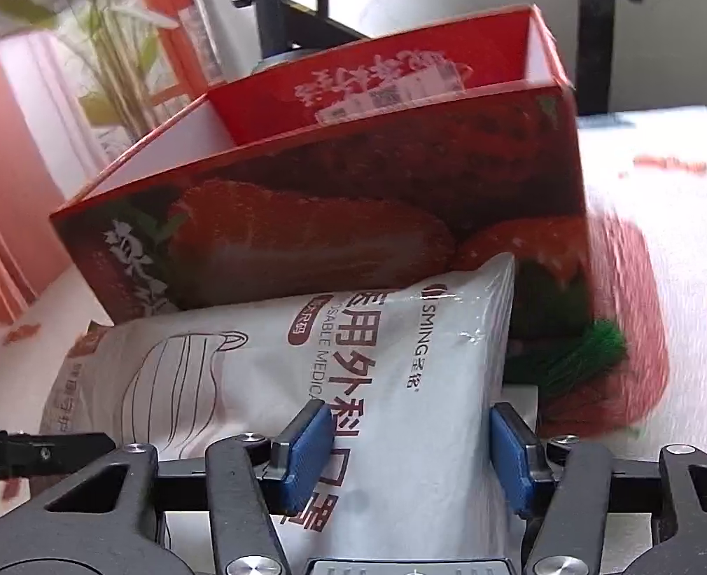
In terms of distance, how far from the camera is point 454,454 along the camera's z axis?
0.435 ft

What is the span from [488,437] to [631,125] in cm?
39.3

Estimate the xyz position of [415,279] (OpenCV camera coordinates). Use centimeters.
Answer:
(2.9, -0.4, 24.4)

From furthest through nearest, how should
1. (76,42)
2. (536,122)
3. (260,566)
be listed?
(76,42) > (536,122) > (260,566)

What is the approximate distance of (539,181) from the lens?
19.8cm

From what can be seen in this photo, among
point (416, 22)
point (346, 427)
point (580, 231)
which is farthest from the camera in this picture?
point (416, 22)

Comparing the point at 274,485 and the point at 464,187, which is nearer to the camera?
the point at 274,485

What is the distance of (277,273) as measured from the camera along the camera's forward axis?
0.866 feet

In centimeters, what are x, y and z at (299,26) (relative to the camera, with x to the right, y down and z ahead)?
(-10.9, -47.9, 87.5)

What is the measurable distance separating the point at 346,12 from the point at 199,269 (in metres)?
1.03

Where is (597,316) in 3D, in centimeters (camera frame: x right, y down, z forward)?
(12.3, 1.5, 24.5)

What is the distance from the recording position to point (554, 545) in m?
0.06

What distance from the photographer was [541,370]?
0.23m

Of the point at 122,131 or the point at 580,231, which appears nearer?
the point at 580,231

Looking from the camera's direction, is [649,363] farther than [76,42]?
No

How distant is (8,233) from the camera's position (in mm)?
526

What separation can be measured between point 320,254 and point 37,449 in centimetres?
15.7

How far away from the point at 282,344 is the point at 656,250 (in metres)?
0.22

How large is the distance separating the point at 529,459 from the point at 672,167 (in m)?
0.33

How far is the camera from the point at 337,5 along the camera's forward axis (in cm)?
109.1

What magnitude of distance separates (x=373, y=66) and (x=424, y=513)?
361mm

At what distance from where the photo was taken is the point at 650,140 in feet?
1.22

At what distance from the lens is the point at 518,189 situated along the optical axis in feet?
0.67
